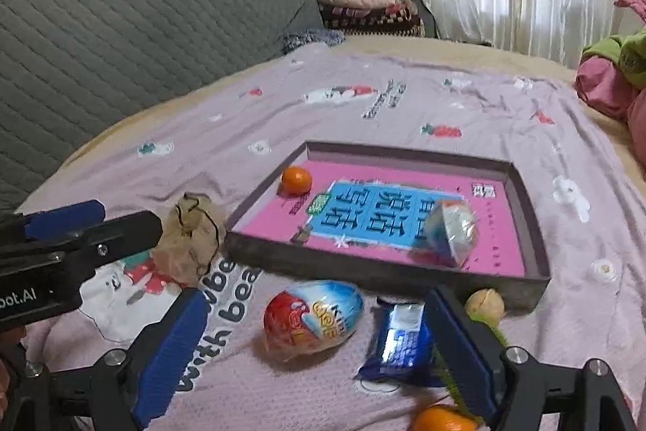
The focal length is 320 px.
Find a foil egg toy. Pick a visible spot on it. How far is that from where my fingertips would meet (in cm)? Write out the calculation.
Where the fingertips would meet: pixel (321, 292), depth: about 12.9 cm
Foil egg toy: pixel (313, 326), depth: about 19.6 cm
Forward = object depth - fingertip depth = 19.6 - 12.9 = 6.7 cm
Right of the fingertips: about -0.4 cm
Down from the fingertips: about 4.3 cm
Straight-line distance = sqrt(forward^2 + right^2 + down^2) = sqrt(6.7^2 + (-0.4)^2 + 4.3^2) = 8.0 cm
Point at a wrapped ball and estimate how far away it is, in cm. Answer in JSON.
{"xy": [451, 233], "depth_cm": 24.8}
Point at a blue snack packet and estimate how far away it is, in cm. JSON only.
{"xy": [399, 341], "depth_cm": 20.2}
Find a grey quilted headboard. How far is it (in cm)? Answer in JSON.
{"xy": [87, 48], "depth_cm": 56.2}
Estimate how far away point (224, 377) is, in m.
0.207
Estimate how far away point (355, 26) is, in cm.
179.0
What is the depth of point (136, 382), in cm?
6.1
